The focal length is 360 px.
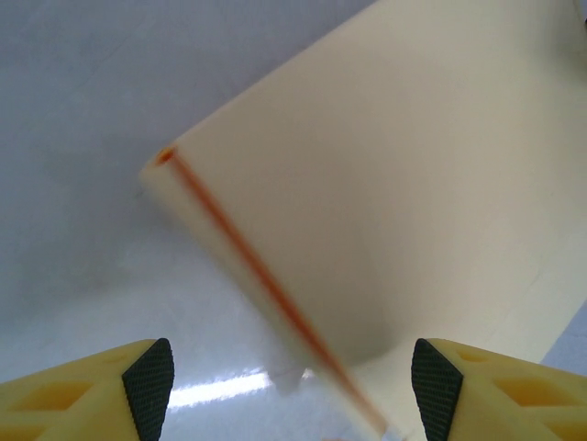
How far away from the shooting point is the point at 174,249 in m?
0.12

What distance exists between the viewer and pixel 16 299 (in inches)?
4.05

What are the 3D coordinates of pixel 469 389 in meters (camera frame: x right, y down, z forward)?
(0.033, 0.031, 0.065)

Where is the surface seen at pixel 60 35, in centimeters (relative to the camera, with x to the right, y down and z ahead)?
(-6.4, -5.2, 10.0)

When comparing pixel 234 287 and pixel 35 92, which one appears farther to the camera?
pixel 234 287

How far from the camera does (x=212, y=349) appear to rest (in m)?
0.13

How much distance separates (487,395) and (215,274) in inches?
3.53

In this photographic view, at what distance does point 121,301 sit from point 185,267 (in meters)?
0.02

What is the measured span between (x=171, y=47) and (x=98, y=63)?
22mm

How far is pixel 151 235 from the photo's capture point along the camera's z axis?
11.6cm

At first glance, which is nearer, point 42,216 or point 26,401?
point 26,401

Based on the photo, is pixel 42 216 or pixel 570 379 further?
pixel 42 216

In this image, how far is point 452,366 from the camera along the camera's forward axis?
7.2 cm

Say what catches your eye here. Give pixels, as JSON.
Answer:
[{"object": "paper box", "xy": [394, 175]}]

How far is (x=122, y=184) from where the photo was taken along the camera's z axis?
111 millimetres

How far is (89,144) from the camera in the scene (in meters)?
0.11

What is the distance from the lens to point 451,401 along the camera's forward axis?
0.235 feet
